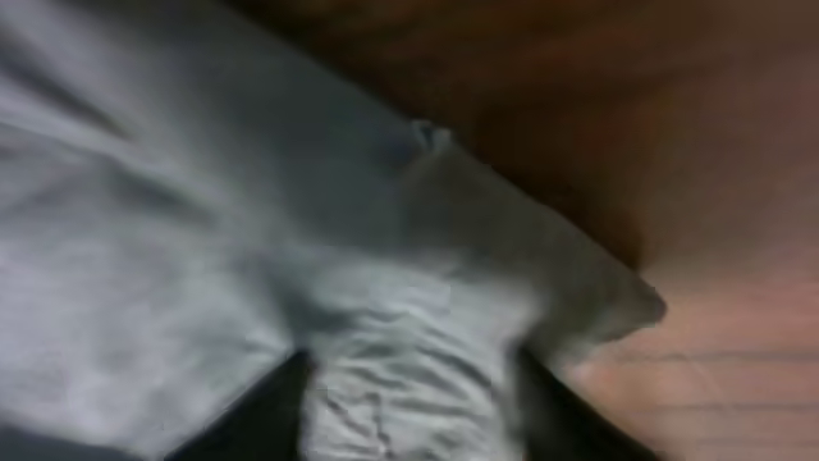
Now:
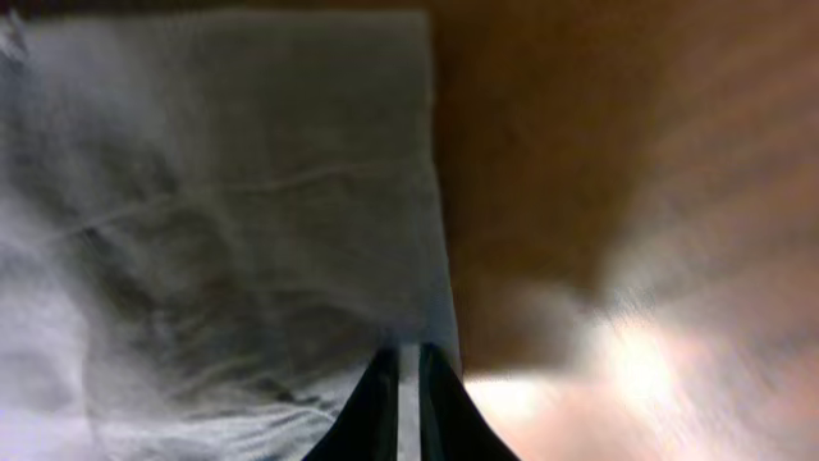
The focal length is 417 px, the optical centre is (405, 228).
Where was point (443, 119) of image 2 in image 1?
moved
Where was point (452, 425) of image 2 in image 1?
on the gripper
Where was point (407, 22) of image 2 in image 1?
moved
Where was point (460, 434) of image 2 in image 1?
on the gripper
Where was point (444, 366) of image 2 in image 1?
on the gripper
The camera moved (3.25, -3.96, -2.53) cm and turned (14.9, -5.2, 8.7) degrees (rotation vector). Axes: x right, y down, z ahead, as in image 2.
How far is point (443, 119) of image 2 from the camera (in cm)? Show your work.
Same point in image 1: it moved, so can't triangulate
Estimated depth ≈ 7.3 cm
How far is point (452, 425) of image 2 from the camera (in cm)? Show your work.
Same point in image 1: it moves with the camera, so can't triangulate
Estimated depth ≈ 6.1 cm
